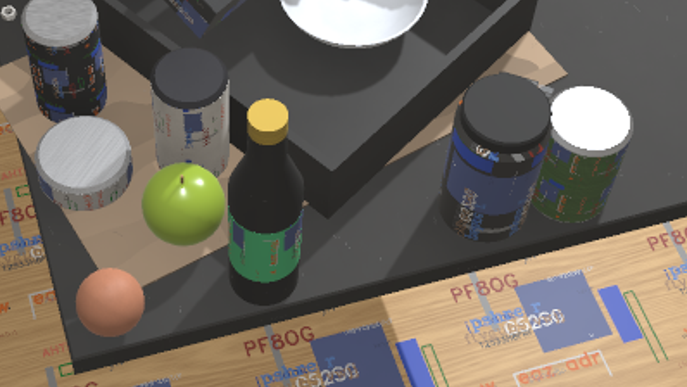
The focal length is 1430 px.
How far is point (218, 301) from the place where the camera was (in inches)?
47.89

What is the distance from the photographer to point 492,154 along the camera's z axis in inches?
45.55

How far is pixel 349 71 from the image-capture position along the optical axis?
4.460 feet

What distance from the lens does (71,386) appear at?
1928 mm

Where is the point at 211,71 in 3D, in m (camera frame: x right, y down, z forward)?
(-0.111, -0.102, 1.196)

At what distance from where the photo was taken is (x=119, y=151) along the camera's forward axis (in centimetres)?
125.1

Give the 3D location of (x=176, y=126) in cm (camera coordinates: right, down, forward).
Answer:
(-14.1, -5.6, 120.1)

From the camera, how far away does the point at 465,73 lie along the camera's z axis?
132.7 centimetres

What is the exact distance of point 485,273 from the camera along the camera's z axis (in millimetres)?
2068

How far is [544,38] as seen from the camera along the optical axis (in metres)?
1.40

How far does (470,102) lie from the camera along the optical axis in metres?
1.16
